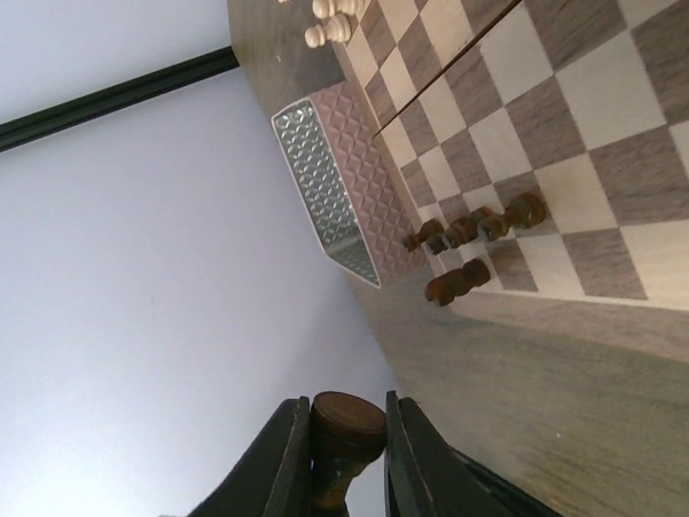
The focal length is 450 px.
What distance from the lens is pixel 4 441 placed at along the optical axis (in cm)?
66.6

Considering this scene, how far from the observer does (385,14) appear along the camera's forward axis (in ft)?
0.784

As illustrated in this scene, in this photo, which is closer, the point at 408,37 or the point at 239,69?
the point at 408,37

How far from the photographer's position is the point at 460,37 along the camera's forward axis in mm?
194

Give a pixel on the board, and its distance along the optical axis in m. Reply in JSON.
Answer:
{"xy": [618, 158], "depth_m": 0.151}

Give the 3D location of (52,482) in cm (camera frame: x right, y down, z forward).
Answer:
(-44.6, 34.1, 66.9)

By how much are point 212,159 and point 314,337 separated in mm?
360

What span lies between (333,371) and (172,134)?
50.1cm

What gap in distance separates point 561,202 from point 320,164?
363mm

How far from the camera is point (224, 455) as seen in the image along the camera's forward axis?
71.7cm

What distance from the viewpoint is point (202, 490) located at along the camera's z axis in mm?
704

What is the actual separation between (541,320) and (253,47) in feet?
1.833

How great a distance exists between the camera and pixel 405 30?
0.753 feet

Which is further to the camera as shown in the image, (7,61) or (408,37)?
(7,61)

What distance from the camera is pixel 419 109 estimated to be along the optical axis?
0.250 meters

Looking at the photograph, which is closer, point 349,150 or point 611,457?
point 611,457

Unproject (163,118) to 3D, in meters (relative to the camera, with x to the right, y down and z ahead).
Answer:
(-0.320, -0.247, 0.783)

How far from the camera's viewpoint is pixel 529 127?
0.594 feet
